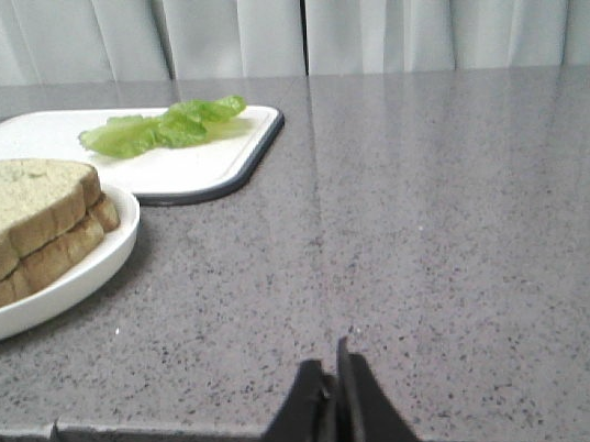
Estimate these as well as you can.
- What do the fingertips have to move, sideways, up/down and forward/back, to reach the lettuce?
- left: 127 mm, up: 7 mm and forward: 397 mm
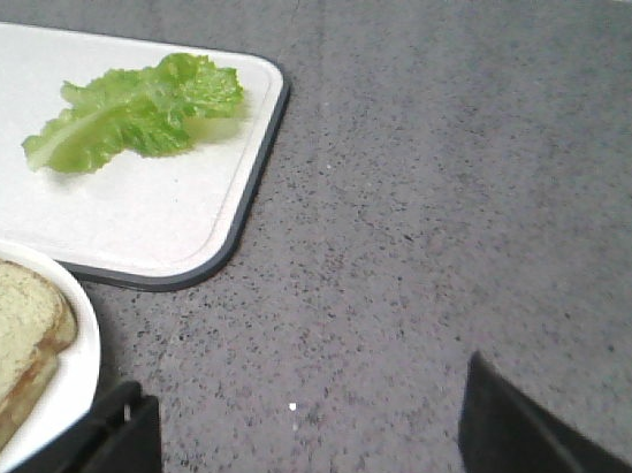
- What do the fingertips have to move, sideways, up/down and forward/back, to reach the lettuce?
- left: 116 mm, up: 32 mm and forward: 310 mm
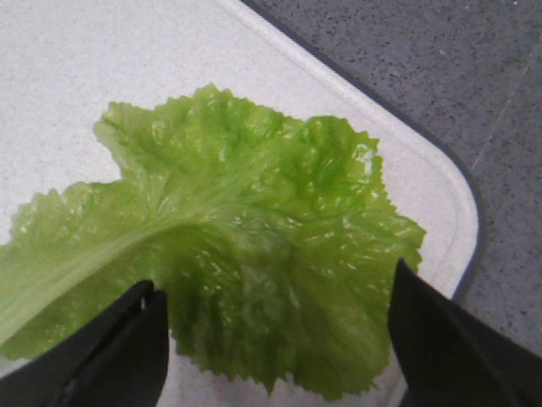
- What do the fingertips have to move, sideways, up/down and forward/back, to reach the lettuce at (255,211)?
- left: 8 mm, up: 13 mm and forward: 37 mm
